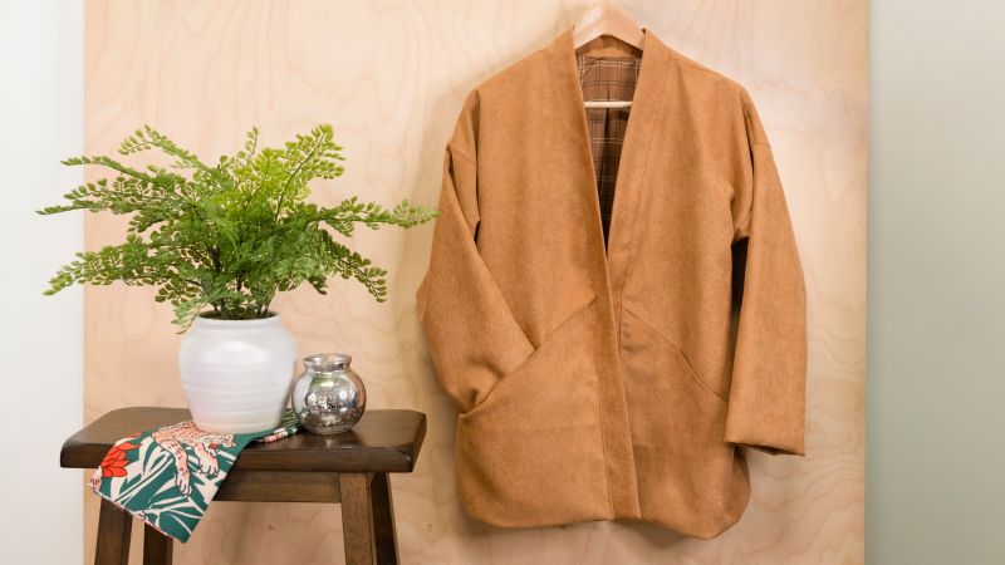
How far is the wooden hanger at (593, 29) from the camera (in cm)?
147.5
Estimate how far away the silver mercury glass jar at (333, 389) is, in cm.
120.9
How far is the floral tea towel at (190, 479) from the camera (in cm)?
113.4
